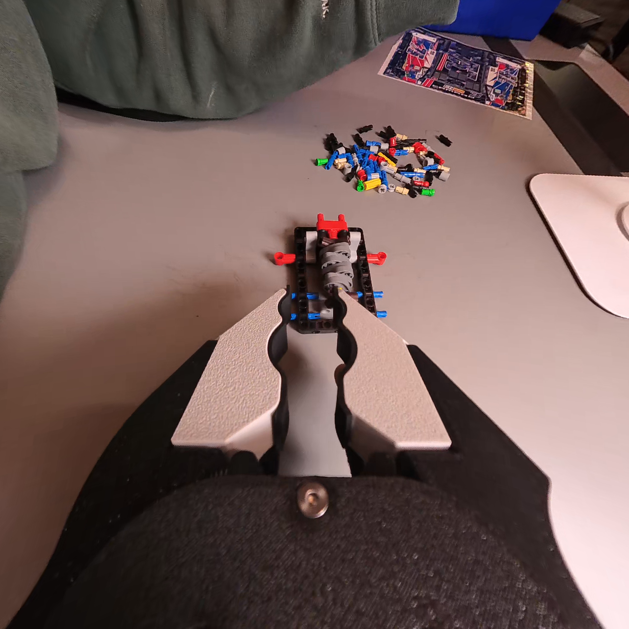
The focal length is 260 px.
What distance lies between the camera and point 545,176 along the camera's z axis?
0.913 feet

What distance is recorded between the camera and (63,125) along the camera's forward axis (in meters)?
0.256

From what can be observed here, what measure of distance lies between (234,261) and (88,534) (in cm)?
17.9

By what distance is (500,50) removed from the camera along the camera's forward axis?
1.349ft

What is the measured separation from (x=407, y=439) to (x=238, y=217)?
21.6cm

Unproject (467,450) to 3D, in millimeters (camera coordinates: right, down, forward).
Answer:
(36, 32, 62)

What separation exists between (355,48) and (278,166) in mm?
106

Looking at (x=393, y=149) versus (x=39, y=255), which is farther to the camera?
(x=393, y=149)

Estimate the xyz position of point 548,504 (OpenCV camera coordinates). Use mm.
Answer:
(134, 109, 151)

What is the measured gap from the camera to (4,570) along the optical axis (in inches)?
4.83

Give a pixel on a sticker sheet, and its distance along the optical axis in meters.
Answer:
[459, 71], 0.371 meters

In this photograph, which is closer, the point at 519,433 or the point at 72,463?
the point at 72,463

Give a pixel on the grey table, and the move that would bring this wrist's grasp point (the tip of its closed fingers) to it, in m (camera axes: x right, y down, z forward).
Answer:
(170, 221), offset (-0.119, -0.062, 0.065)

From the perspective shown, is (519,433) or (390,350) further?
(519,433)

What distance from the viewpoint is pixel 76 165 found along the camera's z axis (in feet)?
0.772

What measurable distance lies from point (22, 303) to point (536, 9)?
2.407 ft

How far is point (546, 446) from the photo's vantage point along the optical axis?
6.53 inches

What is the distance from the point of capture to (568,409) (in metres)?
0.177

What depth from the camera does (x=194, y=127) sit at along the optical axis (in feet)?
0.890

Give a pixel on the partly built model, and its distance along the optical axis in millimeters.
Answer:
[328,272], 179 millimeters
